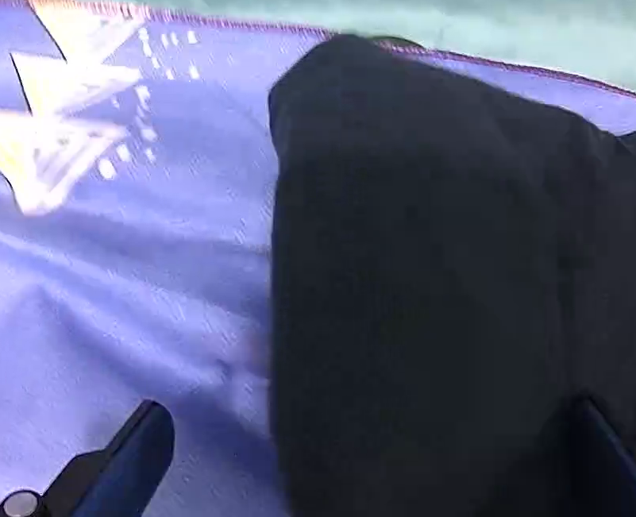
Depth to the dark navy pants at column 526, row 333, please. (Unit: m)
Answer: 0.12 m
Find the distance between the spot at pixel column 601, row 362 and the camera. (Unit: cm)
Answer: 12 cm
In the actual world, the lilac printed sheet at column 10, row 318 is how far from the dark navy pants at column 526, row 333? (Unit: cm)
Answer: 18 cm
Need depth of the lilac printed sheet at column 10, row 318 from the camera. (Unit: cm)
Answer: 16 cm
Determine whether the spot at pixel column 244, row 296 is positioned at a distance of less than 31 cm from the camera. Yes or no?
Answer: yes
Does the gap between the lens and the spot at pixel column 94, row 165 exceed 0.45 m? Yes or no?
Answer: no
